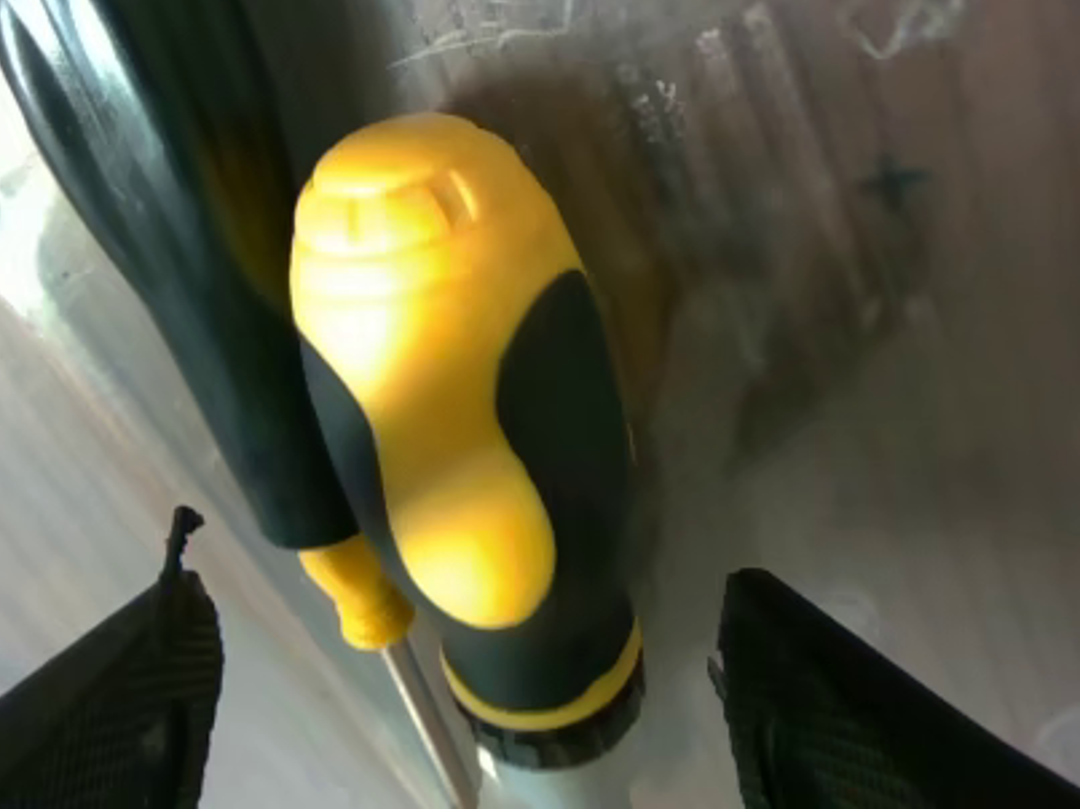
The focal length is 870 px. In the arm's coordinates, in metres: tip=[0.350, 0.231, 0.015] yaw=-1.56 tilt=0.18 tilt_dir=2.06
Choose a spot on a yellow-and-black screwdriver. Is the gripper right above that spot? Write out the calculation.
Yellow-and-black screwdriver: at (446, 309)
Spot straight below the gripper: (462, 642)
Offset right in the image ~ -0.002 m
Offset up in the image ~ 0.041 m
Image right, in the arm's axes = (cos(yaw), sin(yaw)) = (cos(-1.56), sin(-1.56)) = (0.011, -1.000)
Image up, in the arm's axes = (-sin(yaw), cos(yaw)) = (1.000, 0.011)
Move = offset right * image right + offset up * image up = -0.002 * (0.011, -1.000) + 0.041 * (1.000, 0.011) = (0.041, 0.002) m
New position = tip + move = (0.350, 0.231) + (0.041, 0.002) = (0.391, 0.233) m
Distance to move = sqrt(0.041**2 + 0.002**2) = 0.041 m
Lined up (within 0.02 m)? 0.041 >= 0.02, so no
